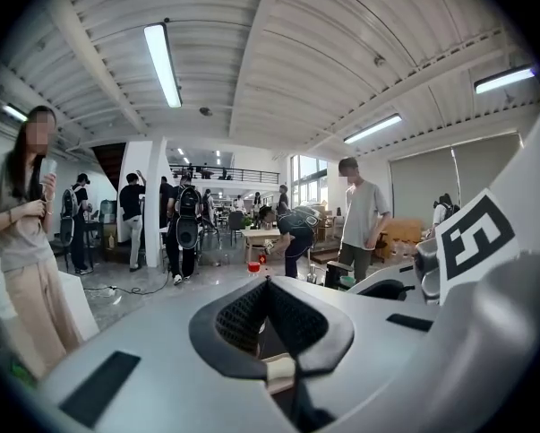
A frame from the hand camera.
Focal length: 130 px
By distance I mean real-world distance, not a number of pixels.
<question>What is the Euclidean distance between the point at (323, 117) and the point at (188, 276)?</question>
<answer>3.8 meters</answer>
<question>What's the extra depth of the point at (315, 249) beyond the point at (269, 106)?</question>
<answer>1.4 meters</answer>
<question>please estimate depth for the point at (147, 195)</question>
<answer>2.1 meters</answer>
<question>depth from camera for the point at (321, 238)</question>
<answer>4.2 meters</answer>
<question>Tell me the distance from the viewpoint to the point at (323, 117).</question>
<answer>2.2 meters</answer>
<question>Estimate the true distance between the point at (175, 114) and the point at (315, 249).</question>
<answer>4.3 meters</answer>
